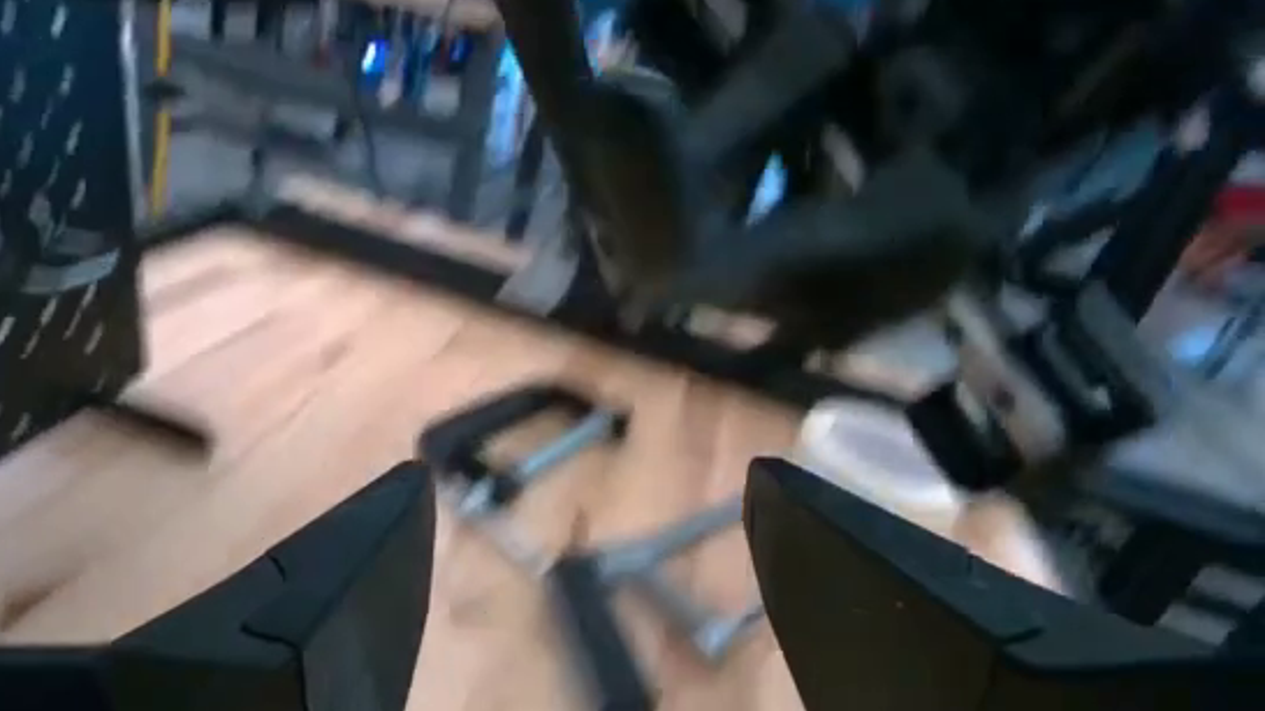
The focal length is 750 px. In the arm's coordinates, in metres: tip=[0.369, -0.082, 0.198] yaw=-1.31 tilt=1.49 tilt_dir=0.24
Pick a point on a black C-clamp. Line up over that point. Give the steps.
Black C-clamp: at (522, 431)
Spot straight below the gripper: below the picture
Error right in the picture ~ 0.028 m
Error up in the picture ~ 0.360 m
Picture right, in the arm's axes = (cos(yaw), sin(yaw)) = (cos(-1.31), sin(-1.31)) = (0.258, -0.966)
Picture up, in the arm's axes = (-sin(yaw), cos(yaw)) = (0.966, 0.258)
Move = error right * picture right + error up * picture up = 0.028 * (0.258, -0.966) + 0.360 * (0.966, 0.258) = (0.355, 0.066) m
Target = tip + move = (0.369, -0.082) + (0.355, 0.066) = (0.724, -0.016) m
Distance to move = sqrt(0.355**2 + 0.066**2) = 0.361 m
Lined up before the move (within 0.02 m)? 0.361 >= 0.02, so no
